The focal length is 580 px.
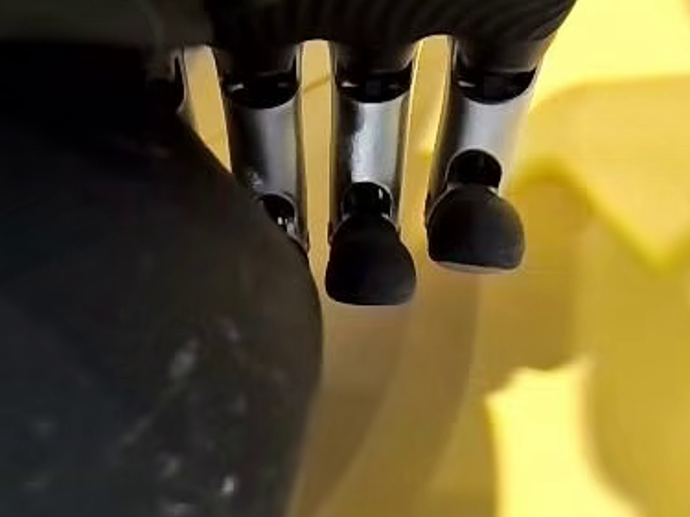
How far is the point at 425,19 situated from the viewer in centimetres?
8.0

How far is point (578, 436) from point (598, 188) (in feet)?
0.24

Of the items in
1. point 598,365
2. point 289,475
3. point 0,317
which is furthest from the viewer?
point 598,365

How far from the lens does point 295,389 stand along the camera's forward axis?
0.236ft

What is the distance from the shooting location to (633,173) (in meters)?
0.17

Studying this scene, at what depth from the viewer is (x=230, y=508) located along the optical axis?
0.06m

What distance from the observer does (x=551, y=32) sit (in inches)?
3.64

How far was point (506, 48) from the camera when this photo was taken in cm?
9.3

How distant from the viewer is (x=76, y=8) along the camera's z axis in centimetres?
5.3

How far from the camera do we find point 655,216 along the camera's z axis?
0.17m

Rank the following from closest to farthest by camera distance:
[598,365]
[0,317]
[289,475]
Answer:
[0,317], [289,475], [598,365]

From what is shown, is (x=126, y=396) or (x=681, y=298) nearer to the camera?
(x=126, y=396)

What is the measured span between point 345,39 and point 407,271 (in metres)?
0.05

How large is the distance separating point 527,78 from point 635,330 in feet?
0.26

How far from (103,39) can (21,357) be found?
3.2 centimetres

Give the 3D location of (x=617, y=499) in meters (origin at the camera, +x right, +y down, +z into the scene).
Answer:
(0.064, 0.057, 0.136)

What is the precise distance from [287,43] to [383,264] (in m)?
0.05

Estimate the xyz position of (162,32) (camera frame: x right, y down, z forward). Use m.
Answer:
(-0.019, -0.023, 0.062)

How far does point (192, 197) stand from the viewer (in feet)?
0.21

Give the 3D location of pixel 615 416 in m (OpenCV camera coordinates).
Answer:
(0.067, 0.040, 0.145)

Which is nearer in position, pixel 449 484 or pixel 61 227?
pixel 61 227

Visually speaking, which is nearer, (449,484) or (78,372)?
(78,372)

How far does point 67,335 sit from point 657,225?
0.521ft
